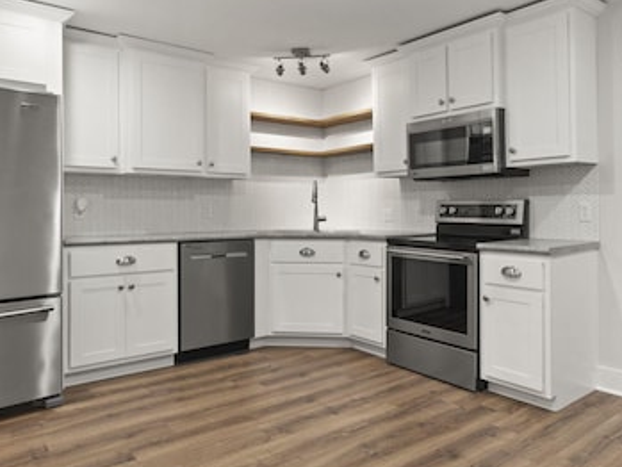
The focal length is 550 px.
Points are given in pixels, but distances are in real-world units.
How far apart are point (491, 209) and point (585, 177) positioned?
0.63 m

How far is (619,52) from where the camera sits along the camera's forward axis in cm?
300

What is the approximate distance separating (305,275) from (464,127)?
5.25ft

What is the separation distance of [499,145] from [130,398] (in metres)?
2.65

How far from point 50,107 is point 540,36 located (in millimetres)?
2783

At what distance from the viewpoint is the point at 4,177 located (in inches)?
114

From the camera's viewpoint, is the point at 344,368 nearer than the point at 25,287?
No

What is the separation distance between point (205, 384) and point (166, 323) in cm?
55

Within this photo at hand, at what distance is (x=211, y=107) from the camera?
13.8ft

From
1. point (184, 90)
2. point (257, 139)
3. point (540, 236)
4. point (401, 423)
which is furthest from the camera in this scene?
point (257, 139)

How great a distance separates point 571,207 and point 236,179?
2590 millimetres

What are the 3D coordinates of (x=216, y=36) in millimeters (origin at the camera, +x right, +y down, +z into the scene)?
(-643, -1361, 3765)

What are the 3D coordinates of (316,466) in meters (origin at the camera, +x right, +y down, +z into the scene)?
(0.03, 0.97, 2.32)

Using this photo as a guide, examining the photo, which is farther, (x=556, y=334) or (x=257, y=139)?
(x=257, y=139)

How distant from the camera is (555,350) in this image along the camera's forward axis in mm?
2815

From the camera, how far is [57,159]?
10.0 ft

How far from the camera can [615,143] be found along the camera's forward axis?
302 cm

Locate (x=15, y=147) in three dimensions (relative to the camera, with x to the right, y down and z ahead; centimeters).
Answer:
(-153, -45, 293)

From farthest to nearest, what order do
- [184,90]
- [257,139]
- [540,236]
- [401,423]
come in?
[257,139], [184,90], [540,236], [401,423]

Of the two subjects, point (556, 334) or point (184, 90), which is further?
point (184, 90)

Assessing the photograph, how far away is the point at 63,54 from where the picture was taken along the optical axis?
3.52 m

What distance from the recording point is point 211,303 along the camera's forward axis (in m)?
3.93

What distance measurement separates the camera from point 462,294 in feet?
10.5
